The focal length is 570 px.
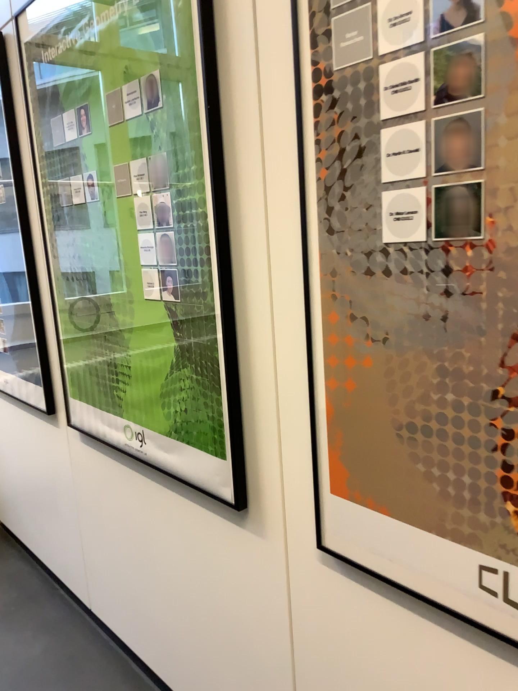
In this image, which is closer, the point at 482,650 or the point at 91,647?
the point at 482,650

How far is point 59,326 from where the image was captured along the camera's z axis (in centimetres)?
193

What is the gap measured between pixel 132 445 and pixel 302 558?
2.14 feet

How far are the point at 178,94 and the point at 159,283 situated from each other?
1.38 ft

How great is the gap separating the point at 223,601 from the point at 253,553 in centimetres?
23

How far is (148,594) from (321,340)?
1.20m

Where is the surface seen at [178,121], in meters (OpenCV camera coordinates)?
(-0.17, -0.46, 1.21)

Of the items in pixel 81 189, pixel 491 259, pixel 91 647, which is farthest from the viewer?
pixel 91 647

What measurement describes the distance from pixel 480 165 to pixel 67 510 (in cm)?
200

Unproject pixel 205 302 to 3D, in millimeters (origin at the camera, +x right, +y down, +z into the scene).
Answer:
(-116, -78, 1256)

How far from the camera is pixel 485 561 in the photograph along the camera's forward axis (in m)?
0.83

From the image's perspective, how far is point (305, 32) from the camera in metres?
0.92

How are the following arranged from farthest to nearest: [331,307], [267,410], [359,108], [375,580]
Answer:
[267,410]
[375,580]
[331,307]
[359,108]

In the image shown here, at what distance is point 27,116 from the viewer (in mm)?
1774

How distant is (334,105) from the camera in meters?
0.90

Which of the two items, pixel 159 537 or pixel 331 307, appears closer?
pixel 331 307

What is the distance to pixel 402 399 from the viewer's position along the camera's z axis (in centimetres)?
90

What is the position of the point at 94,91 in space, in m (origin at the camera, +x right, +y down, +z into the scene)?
(-0.41, -0.62, 1.45)

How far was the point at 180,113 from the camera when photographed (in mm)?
1202

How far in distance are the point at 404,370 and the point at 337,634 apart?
0.60 metres

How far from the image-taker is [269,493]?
1.23 m

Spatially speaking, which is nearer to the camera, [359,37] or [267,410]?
[359,37]

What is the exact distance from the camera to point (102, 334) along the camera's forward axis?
65.0 inches
